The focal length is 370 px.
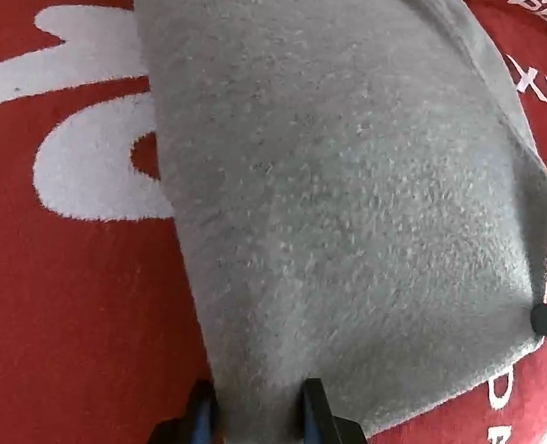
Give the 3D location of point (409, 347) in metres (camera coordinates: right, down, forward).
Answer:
(0.055, 0.048, 0.137)

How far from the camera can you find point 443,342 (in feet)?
0.48

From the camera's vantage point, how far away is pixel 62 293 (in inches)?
4.71

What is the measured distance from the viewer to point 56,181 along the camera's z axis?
130mm

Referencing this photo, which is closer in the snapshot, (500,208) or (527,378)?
(500,208)

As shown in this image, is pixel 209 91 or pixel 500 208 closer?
pixel 209 91

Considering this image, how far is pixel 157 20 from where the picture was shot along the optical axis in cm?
13.3

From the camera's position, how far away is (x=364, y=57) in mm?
147

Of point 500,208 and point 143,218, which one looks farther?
point 500,208

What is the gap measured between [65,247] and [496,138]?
21.3cm

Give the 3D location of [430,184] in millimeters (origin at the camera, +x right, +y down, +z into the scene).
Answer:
(66, -18, 150)

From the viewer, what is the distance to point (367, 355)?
130mm

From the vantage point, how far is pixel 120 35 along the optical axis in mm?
157

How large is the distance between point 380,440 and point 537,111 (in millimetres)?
422

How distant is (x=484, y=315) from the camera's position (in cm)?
16.0

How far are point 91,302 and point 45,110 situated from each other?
8.6 cm

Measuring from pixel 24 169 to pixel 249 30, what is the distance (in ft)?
0.34
